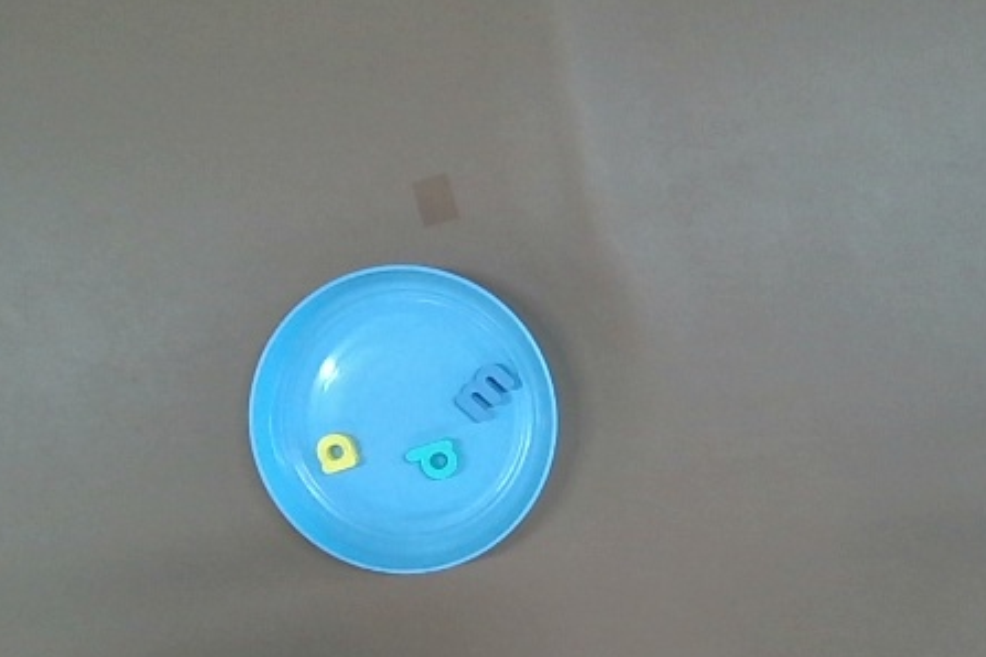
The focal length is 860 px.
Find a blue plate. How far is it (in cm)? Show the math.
Pixel: (404, 406)
Edge pixels: (250, 419), (556, 419)
Apparent size = 556 - 250 = 306 px
True size ≈ 19.7 cm
Distance = focal length * true size / apparent size = 860 * 19.7 / 306 = 55.4 cm
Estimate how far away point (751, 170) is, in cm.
54.5
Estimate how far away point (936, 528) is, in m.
0.564
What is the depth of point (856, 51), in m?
0.535
